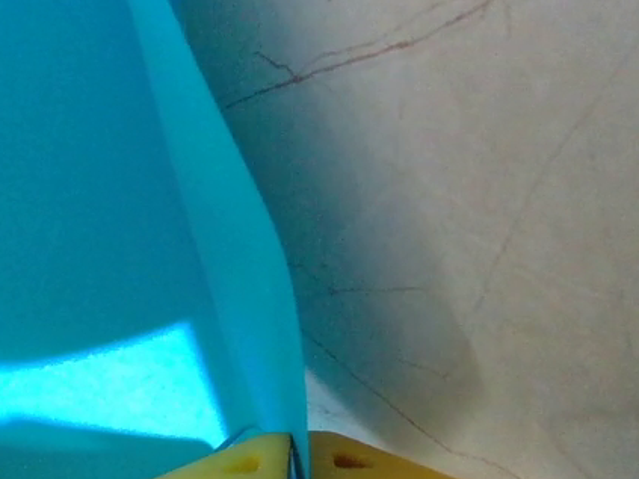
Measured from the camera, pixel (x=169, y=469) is 11.2 cm away.
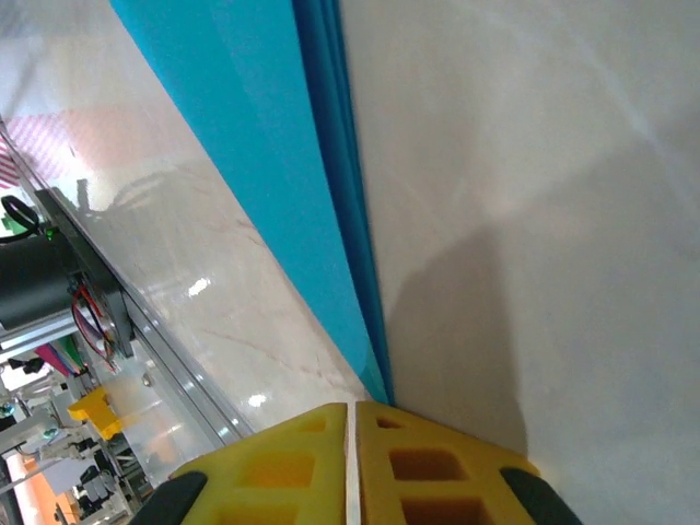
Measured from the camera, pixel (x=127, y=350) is 30.5 cm away.
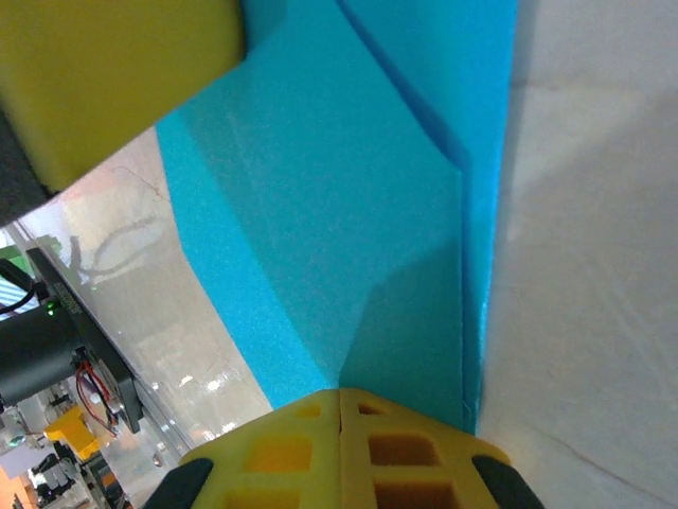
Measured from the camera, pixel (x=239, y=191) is 9.5 cm away.
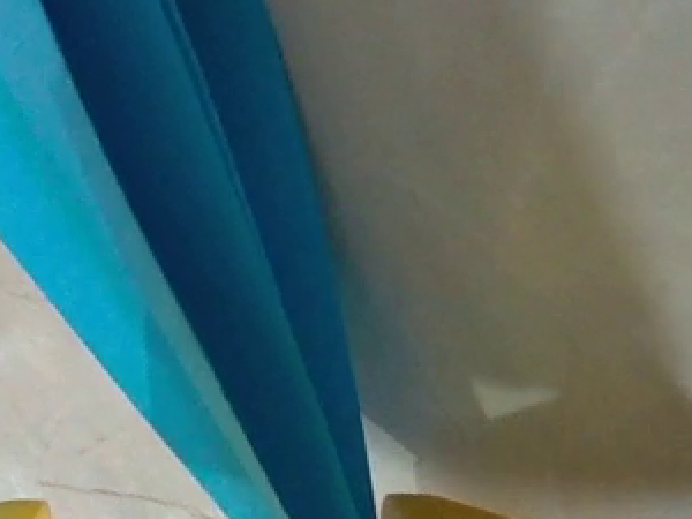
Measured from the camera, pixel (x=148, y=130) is 7.5 cm away.
